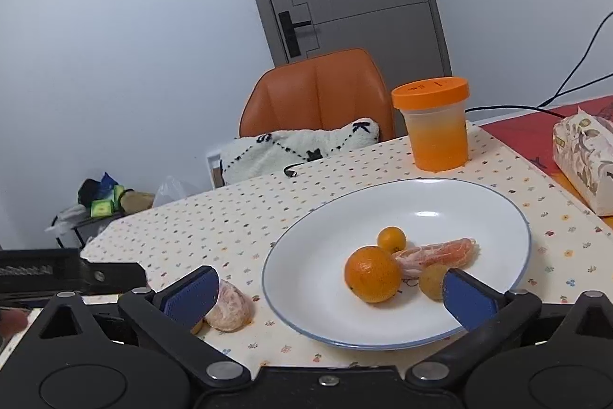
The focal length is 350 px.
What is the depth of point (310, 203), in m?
0.452
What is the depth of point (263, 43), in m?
1.624
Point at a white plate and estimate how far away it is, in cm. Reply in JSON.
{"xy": [314, 279], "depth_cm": 28.8}
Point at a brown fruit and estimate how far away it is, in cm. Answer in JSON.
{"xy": [432, 282], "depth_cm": 22.6}
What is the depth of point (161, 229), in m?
0.506
